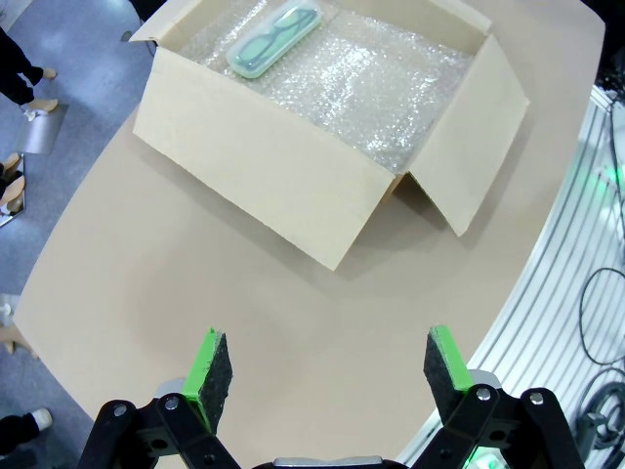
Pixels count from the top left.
(1) Report the depth value at point 339,319.
Solution: Roughly 42.1 centimeters
(2) Looking at this photo, what's the depth of point 124,242?
Solution: Roughly 44.6 centimeters
(3) Locate a mint green case with one point.
Solution: 273,39
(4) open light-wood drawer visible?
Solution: No
